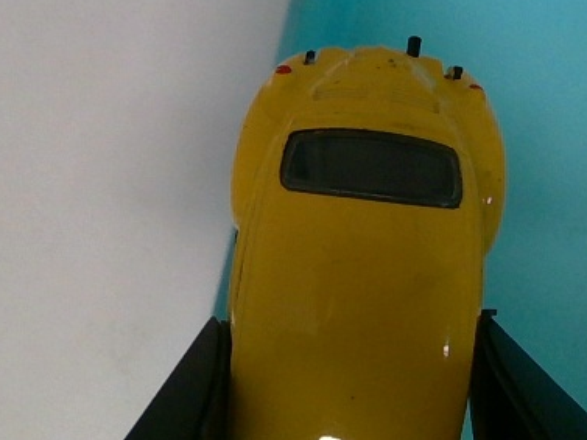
(1) Depth-wise, the spot at (366,387) or the white table at (63,201): which comes first?
Solution: the spot at (366,387)
(2) Depth-wise, the spot at (145,313) or the spot at (200,373): which comes first?
Solution: the spot at (200,373)
(3) Depth-wise, the spot at (97,167) or the spot at (466,188): which comes first?
Solution: the spot at (466,188)
(4) What's the depth of the yellow beetle toy at (357,277) in this frame?
Solution: 0.084 m
(5) For this image, determine the depth of the spot at (327,104).
Solution: 0.094 m
